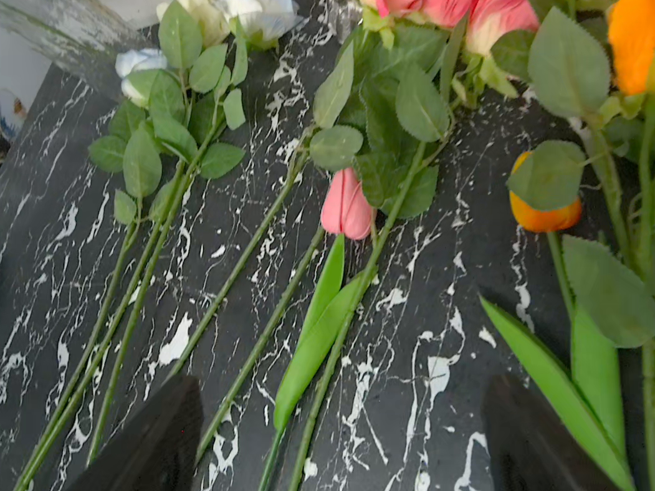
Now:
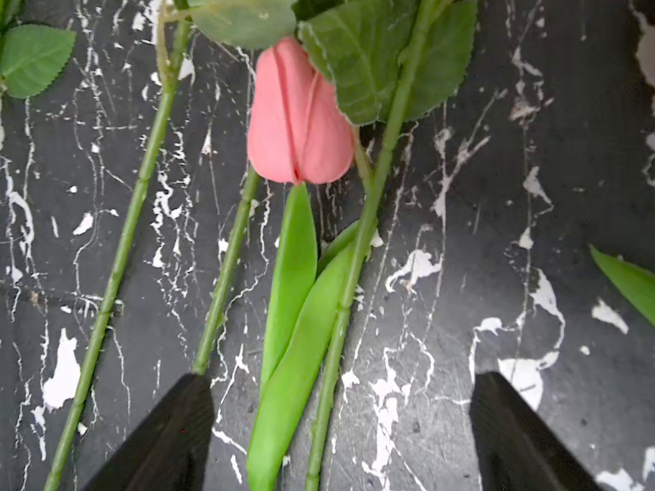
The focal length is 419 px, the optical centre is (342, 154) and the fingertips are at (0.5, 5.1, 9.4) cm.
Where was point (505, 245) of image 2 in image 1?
[440, 291]
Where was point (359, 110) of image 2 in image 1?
[371, 199]
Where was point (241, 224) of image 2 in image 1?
[306, 261]
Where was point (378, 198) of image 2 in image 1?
[379, 253]
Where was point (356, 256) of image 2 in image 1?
[362, 283]
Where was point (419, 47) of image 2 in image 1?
[409, 182]
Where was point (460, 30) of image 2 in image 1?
[431, 179]
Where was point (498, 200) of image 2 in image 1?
[440, 266]
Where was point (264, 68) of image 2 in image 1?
[336, 177]
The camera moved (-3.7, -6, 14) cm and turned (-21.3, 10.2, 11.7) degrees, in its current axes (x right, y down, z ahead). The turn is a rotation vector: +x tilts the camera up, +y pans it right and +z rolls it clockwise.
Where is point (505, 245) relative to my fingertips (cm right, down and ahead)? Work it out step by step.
In image 1: (440, 291)
Lens distortion: small
Without the rotation = (440, 291) rotated by (21.3, -10.2, -11.7) degrees = (369, 116)
Parallax in x = 369 - 505 = -136 px
Pixels from centre = 369 - 342 = 27 px
Depth = (focal length × move right - pixels from centre × move ahead) / parallax = (419 × (-3.7) - 27 × 14) / (-136) = (-1550.3 - 378) / (-136) = -1928.3 / (-136) = 14.2 cm
Right of the camera ≈ 5.5 cm
Down from the camera ≈ 2.9 cm
Offset = (right, down, depth) - fingertips = (5.5, 2.9, 14.2) - (0.5, 5.1, 9.4) = (5.0, -2.2, 4.8) cm
If I closed now, would that point be between the fingertips? no
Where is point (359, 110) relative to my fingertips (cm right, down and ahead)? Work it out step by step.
In image 1: (371, 199)
Lens distortion: small
Without the rotation = (371, 199) rotated by (21.3, -10.2, -11.7) degrees = (288, 42)
Parallax in x = 288 - 359 = -71 px
Pixels from centre = 288 - 342 = -54 px
Depth = (focal length × move right - pixels from centre × move ahead) / parallax = (419 × (-3.7) - (-54) × 14) / (-71) = (-1550.3 - (-756)) / (-71) = -794.3 / (-71) = 11.2 cm
Right of the camera = (x - centre x) × depth / focal length = (359 - 342) × 11.2 / 419 = 0.5 cm
Down from the camera = (y - centre y) × depth / focal length = (110 - 154) × 11.2 / 419 = -1.2 cm
Offset = (right, down, depth) - fingertips = (0.5, -1.2, 11.2) - (0.5, 5.1, 9.4) = (0.0, -6.3, 1.8) cm
If I closed now, would that point be between the fingertips? no
